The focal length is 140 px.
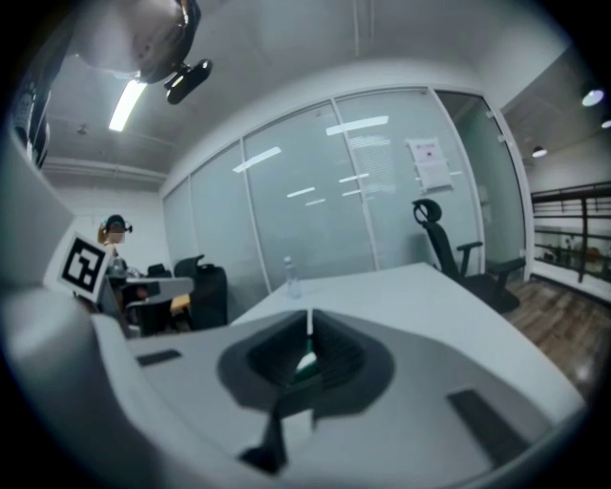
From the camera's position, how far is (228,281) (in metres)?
1.66

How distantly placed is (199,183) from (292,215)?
159.3 centimetres

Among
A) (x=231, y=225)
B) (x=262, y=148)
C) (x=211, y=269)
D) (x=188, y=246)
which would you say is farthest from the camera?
(x=188, y=246)

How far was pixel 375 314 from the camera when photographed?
0.46 m

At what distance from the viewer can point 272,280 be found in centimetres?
145.7

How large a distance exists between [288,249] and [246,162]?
109.3cm

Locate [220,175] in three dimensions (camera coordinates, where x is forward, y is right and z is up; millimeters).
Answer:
(1551, -1128, 855)

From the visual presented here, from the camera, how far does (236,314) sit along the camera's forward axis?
169.8cm

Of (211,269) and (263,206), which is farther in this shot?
(263,206)

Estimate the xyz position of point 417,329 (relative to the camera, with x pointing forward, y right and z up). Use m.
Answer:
(0.319, 0.313, -0.249)

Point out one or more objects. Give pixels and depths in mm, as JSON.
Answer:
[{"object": "green pack", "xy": [305, 362], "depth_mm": 231}]

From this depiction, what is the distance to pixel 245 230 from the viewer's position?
4.904 ft

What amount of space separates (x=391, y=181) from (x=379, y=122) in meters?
0.59

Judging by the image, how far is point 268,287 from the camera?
1473 mm

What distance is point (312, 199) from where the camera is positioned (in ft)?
4.11

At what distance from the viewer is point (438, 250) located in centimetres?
82.5

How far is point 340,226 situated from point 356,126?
0.95 metres

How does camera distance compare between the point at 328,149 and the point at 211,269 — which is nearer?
the point at 211,269
